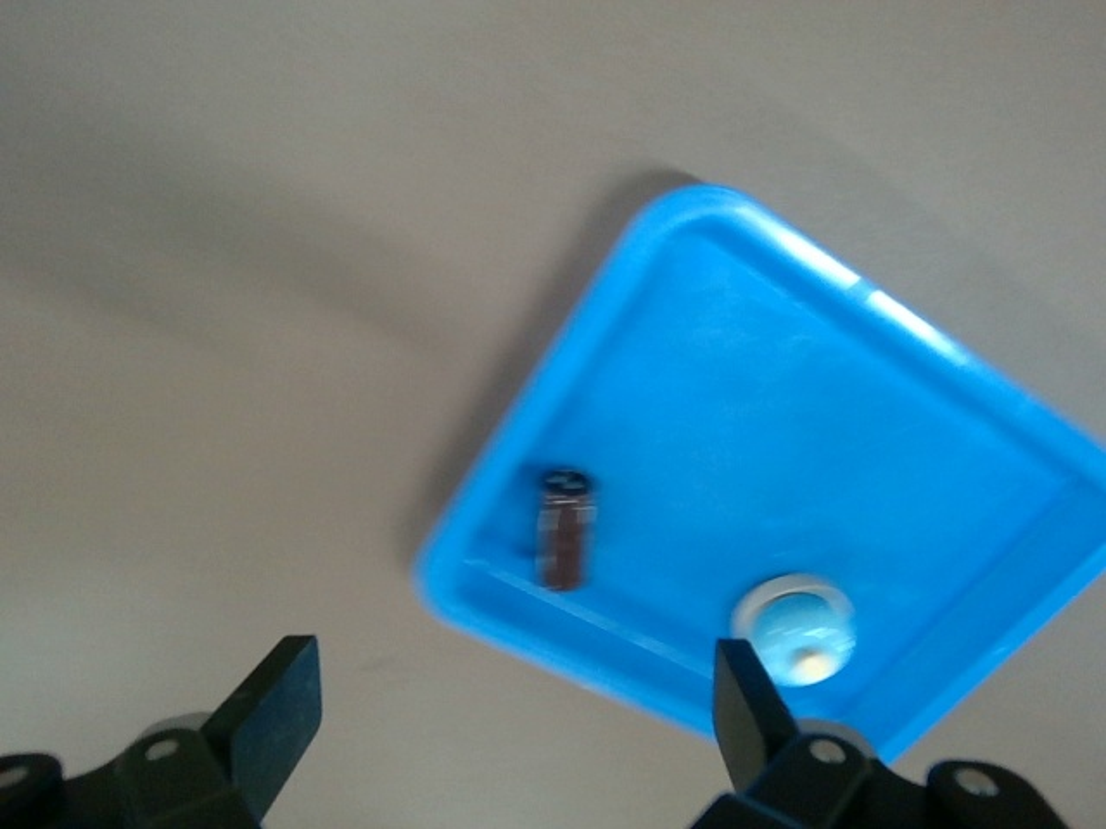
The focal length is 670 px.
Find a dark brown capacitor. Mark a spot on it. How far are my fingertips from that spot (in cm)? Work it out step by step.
Where the fingertips would meet: pixel (516, 675), depth ~ 16.4 cm
Dark brown capacitor: pixel (565, 517), depth ~ 33.9 cm
Forward = object depth - fingertip depth = 33.9 - 16.4 = 17.5 cm
Right of the fingertips ~ 1.4 cm
Down from the fingertips ~ -1.4 cm
Distance = sqrt(forward**2 + right**2 + down**2) = sqrt(17.5**2 + 1.4**2 + (-1.4)**2) = 17.6 cm
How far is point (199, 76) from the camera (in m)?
0.281
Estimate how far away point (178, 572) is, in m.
0.379
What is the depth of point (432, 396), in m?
0.343
